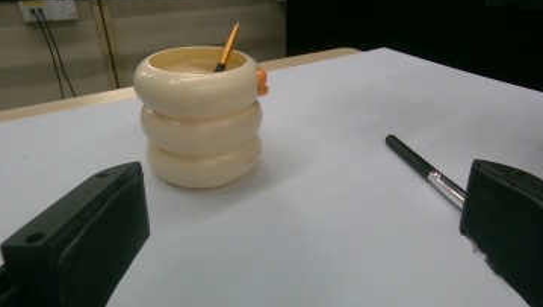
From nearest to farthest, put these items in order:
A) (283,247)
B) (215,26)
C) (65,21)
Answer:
(283,247) → (65,21) → (215,26)

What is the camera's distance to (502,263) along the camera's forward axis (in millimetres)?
75

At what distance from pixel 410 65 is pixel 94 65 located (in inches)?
50.08

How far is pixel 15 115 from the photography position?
0.428 m

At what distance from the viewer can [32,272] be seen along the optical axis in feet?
0.183

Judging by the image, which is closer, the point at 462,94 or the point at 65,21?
the point at 462,94

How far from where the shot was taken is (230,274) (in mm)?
210

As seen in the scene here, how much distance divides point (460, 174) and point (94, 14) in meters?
1.431

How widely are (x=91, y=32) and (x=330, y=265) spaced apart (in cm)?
143.7

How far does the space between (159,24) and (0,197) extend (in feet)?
4.560

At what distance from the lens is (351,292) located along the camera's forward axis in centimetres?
20.2

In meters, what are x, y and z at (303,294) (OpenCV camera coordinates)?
(0.019, 0.086, 0.200)

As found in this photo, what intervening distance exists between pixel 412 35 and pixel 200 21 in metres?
0.976

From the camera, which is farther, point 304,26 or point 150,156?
point 304,26

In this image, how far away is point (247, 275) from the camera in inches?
8.25

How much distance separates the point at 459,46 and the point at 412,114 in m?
0.797

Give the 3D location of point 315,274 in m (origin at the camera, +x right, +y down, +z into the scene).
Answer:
(0.028, 0.078, 0.212)

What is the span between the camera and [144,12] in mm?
1413

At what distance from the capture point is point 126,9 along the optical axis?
1364 millimetres

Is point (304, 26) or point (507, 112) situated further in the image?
point (304, 26)

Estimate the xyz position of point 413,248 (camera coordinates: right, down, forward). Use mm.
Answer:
(101, 68, 233)

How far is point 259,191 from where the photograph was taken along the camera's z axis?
11.08 inches

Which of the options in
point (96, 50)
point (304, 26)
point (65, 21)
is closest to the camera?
point (65, 21)
